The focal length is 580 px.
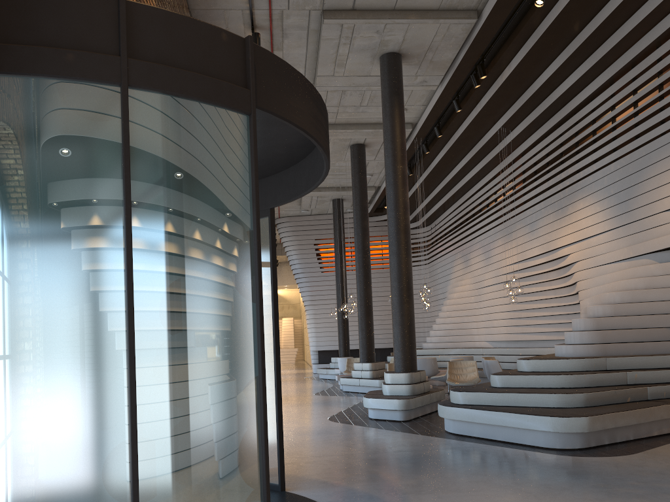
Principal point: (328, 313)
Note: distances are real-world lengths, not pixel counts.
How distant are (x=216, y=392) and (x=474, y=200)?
14.9 m

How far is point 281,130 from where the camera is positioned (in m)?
3.94

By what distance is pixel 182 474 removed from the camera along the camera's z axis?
246 centimetres

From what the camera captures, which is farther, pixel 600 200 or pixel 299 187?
pixel 600 200

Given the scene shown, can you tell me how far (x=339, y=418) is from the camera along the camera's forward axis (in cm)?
942

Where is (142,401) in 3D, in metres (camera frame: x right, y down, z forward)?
(-0.77, 0.36, 2.40)

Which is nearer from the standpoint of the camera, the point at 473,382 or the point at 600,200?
the point at 600,200

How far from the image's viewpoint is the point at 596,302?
349 inches

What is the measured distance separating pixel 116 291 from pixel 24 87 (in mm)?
886

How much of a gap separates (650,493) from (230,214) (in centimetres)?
385

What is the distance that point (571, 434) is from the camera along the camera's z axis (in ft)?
20.2

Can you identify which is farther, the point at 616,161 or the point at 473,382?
the point at 473,382

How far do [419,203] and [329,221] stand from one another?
408 cm

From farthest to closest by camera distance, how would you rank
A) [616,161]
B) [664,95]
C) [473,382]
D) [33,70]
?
1. [473,382]
2. [616,161]
3. [664,95]
4. [33,70]

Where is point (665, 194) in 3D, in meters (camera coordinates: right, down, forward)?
(4.67, -1.65, 7.99)

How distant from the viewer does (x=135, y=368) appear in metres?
2.39

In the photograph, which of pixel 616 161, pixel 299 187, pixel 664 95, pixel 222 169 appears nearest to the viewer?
pixel 222 169

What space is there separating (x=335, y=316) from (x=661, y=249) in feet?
44.5

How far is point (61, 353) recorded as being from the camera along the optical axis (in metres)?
2.29

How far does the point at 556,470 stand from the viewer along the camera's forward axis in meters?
5.28

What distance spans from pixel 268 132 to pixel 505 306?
11271mm

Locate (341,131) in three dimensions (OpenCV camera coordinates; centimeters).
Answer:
(31, -413, 1307)

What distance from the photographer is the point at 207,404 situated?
255 centimetres
